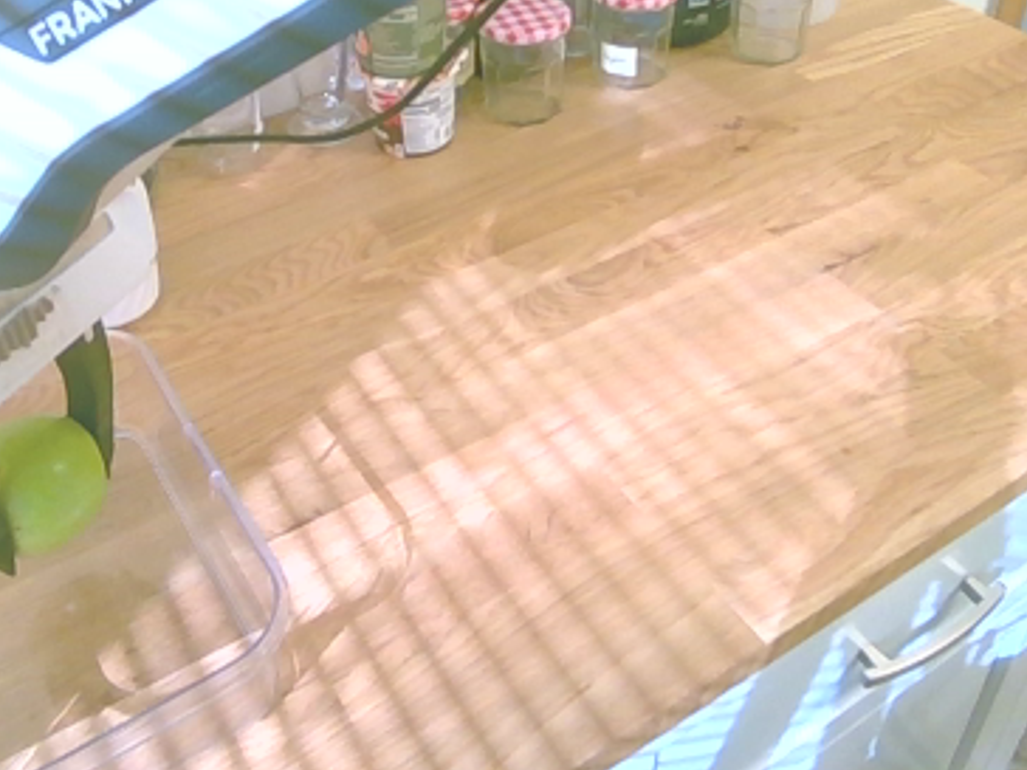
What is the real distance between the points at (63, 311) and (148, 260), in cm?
6.3
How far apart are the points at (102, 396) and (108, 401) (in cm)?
0.7
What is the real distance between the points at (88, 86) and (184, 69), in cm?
2.7
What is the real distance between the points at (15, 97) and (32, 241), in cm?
4.6
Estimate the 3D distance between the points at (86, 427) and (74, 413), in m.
0.010
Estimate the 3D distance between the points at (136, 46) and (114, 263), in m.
0.289
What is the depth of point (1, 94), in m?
0.297
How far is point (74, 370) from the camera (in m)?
0.563
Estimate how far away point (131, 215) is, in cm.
55.9
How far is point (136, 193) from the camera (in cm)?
55.3
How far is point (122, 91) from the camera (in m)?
0.294
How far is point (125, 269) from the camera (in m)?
0.565
